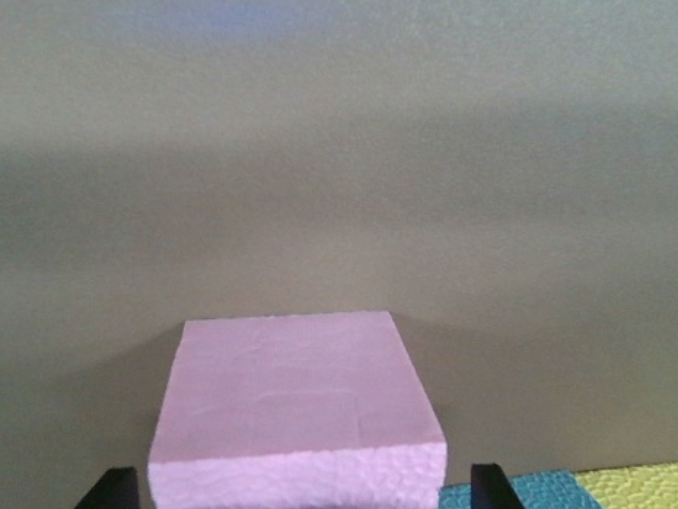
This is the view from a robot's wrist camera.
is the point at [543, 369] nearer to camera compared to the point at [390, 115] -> nope
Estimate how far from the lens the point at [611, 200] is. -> 16.5 cm
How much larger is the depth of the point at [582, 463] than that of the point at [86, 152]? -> 5.3 cm
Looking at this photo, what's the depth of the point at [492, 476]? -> 13.7 cm
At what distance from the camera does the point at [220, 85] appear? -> 14.3 cm
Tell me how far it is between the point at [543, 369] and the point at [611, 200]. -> 5.8 cm
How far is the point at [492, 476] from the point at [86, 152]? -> 13.1 cm
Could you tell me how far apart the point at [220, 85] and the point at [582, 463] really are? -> 17.5 cm
